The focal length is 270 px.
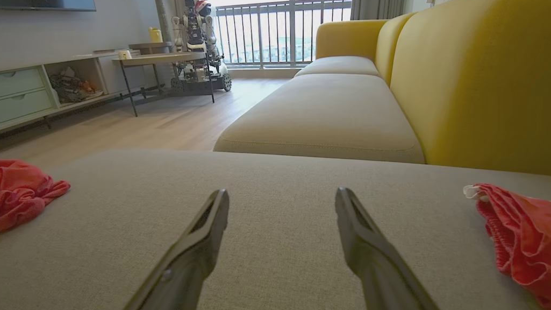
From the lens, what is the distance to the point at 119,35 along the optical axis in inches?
118.40

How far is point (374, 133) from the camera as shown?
697 mm

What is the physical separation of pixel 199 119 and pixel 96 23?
5.484 feet

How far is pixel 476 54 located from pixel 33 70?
258.5 cm

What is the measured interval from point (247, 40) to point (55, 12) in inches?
94.87

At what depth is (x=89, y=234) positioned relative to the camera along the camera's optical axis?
1.042ft

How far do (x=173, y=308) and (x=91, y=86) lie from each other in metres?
3.000

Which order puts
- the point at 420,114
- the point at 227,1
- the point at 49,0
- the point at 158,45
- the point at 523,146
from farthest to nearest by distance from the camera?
the point at 227,1
the point at 158,45
the point at 49,0
the point at 420,114
the point at 523,146

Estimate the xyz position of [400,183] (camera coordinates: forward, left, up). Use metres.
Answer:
(0.388, -0.185, -0.042)

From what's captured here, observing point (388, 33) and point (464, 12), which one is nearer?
point (464, 12)

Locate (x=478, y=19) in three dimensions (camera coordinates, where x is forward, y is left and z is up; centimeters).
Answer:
(52.1, -39.7, 26.5)

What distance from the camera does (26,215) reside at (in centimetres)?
34.8

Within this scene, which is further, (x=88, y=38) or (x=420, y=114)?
(x=88, y=38)

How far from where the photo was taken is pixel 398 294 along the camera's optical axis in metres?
0.063

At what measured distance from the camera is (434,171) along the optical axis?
42.2 centimetres

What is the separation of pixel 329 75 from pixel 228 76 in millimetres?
2063

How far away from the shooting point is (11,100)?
1.777 metres

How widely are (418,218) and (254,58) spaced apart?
4.260 m

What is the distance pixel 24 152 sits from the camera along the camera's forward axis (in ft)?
5.572

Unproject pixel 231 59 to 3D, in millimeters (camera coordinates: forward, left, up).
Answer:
(4348, 694, 1514)

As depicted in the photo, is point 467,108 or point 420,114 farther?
point 420,114

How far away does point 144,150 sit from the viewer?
1.980 feet

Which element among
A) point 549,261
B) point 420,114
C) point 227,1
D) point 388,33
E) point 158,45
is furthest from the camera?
point 227,1
